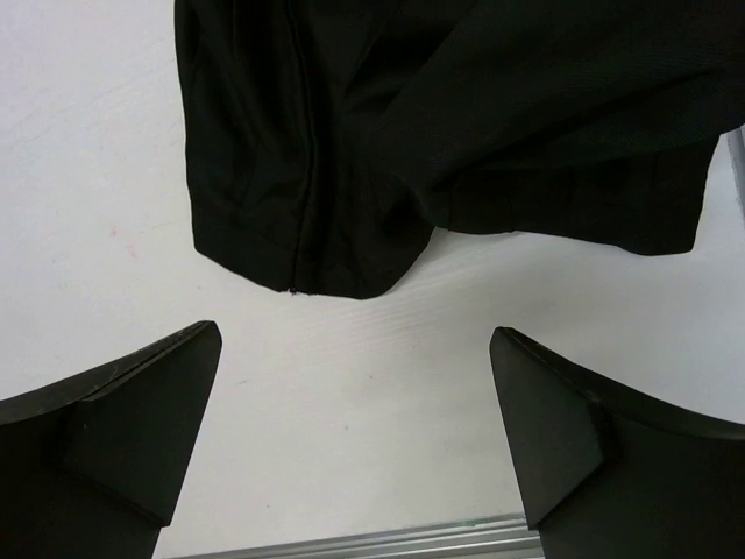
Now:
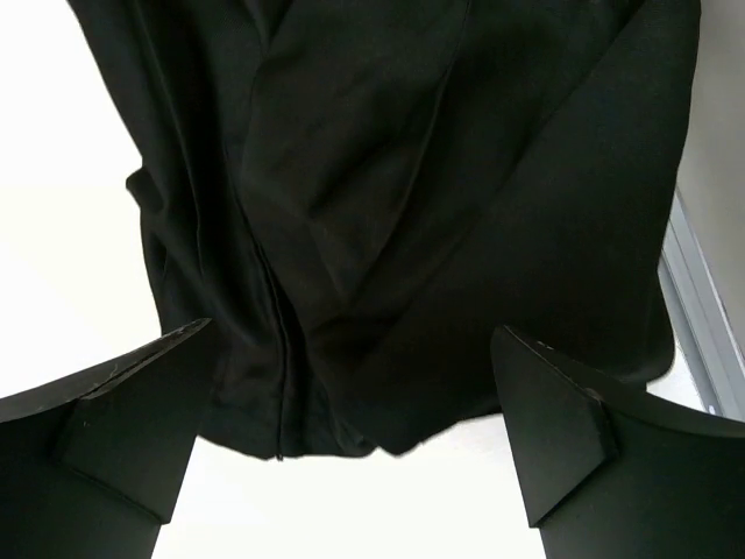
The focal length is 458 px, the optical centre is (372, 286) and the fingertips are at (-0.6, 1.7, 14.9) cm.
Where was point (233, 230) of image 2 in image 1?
[272, 19]
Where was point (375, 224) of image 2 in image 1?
out of view
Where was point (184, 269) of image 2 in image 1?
[216, 59]
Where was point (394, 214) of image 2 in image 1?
out of view
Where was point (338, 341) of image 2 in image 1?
[369, 98]
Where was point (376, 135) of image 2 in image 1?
out of view
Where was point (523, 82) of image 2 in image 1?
out of view
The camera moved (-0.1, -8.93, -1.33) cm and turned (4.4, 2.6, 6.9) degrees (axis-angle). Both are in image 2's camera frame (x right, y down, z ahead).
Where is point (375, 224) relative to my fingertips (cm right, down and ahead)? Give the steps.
Match in image 1: out of view, so can't triangulate
Depth ≈ 16.7 cm
Right of the camera = (x - centre x) × depth / focal length = (375 - 372) × 16.7 / 458 = 0.1 cm
Down from the camera = (y - centre y) × depth / focal length = (224 - 286) × 16.7 / 458 = -2.3 cm
Offset = (right, down, depth) - fingertips = (0.1, -2.3, 16.7) - (-0.6, 1.7, 14.9) = (0.7, -4.0, 1.8) cm
Between the fingers? no
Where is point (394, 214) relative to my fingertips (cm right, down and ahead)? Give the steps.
Match in image 1: out of view, so can't triangulate
Depth ≈ 16.7 cm
Right of the camera = (x - centre x) × depth / focal length = (394 - 372) × 16.7 / 458 = 0.8 cm
Down from the camera = (y - centre y) × depth / focal length = (214 - 286) × 16.7 / 458 = -2.6 cm
Offset = (right, down, depth) - fingertips = (0.8, -2.6, 16.7) - (-0.6, 1.7, 14.9) = (1.4, -4.3, 1.8) cm
Between the fingers? no
